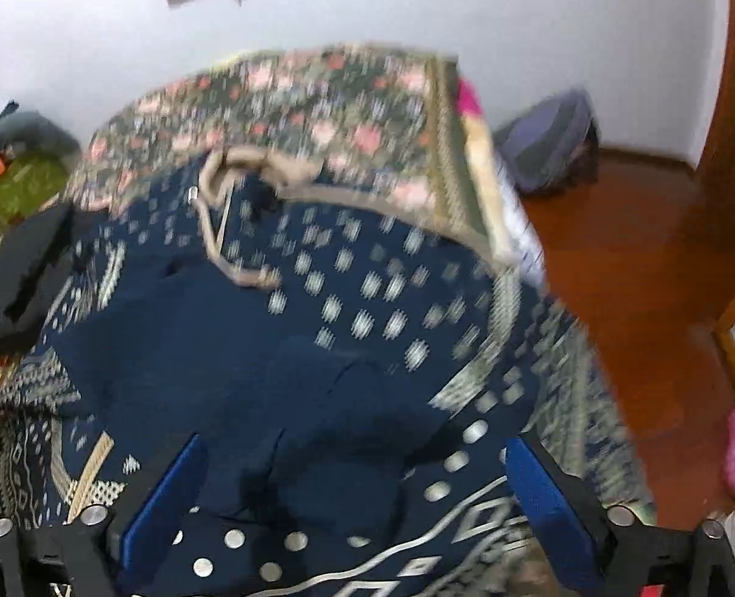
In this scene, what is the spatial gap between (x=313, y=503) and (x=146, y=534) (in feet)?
0.302

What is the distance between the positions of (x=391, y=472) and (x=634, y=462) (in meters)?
0.177

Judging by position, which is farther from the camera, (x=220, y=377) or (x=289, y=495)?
(x=220, y=377)

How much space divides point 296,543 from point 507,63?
1546 mm

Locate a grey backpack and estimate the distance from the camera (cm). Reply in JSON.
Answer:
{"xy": [548, 140], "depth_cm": 108.8}

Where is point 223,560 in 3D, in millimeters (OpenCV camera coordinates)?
(-56, 101, 112)

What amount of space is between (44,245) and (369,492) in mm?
579

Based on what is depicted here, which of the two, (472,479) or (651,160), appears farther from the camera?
(651,160)

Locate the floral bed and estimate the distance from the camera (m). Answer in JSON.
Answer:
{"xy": [305, 97], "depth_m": 0.541}

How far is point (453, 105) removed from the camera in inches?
22.42

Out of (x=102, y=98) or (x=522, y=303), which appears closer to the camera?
(x=522, y=303)

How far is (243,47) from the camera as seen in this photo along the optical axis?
3.591 ft

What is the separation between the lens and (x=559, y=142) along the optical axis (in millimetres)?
1076

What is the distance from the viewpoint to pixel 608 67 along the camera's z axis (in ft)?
3.559

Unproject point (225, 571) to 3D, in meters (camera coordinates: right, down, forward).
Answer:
(-0.055, 0.104, 0.109)

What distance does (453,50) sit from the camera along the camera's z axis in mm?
1135

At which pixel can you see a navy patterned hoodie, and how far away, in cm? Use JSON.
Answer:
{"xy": [341, 322], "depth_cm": 21.0}

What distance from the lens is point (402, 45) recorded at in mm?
1131

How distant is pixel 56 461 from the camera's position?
163mm

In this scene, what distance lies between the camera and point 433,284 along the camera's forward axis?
0.732 feet
